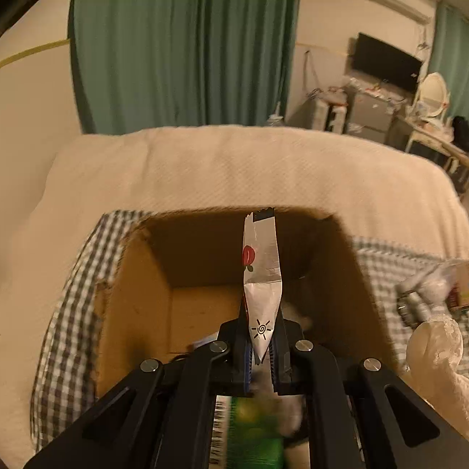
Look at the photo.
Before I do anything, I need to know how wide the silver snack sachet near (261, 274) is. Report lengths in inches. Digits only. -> 0.6
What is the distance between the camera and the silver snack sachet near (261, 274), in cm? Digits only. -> 8.5
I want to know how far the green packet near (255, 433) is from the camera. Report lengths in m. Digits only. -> 0.138
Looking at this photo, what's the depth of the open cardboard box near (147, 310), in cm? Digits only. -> 21.2
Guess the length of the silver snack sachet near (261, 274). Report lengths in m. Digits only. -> 0.056
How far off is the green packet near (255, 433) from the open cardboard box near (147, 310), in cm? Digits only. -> 16.4
